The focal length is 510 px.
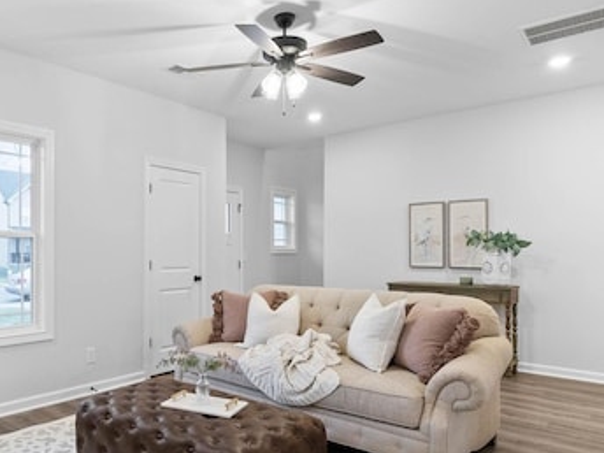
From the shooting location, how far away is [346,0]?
10.6ft

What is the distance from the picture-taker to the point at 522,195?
563cm

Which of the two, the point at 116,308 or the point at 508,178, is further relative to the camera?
the point at 508,178

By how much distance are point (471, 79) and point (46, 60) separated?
12.0ft

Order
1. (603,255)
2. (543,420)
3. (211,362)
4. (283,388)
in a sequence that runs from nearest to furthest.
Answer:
(211,362)
(283,388)
(543,420)
(603,255)

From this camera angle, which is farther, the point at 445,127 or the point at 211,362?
the point at 445,127

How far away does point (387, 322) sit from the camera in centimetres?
325

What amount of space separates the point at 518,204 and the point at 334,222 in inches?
81.2

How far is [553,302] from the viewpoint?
5.45 meters

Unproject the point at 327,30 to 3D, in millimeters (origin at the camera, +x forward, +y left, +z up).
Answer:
(3647, -139, 1347)

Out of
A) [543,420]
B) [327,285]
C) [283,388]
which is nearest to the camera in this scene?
[283,388]

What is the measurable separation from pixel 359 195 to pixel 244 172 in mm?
1654

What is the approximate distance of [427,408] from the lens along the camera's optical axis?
2.76 meters

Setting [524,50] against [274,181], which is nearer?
[524,50]

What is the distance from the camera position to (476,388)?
8.73ft

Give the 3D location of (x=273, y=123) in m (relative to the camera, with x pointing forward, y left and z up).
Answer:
(6.11, 0.39, 1.21)

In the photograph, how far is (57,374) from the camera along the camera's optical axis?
3.81m

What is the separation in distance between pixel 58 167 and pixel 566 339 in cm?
494

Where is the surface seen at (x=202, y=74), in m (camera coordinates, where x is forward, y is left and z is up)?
(4.34, 0.88, 1.31)

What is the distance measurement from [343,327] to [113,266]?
2.11 metres

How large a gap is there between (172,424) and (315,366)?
1.07m

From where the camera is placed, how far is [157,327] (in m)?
4.76

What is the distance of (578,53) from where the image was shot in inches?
175
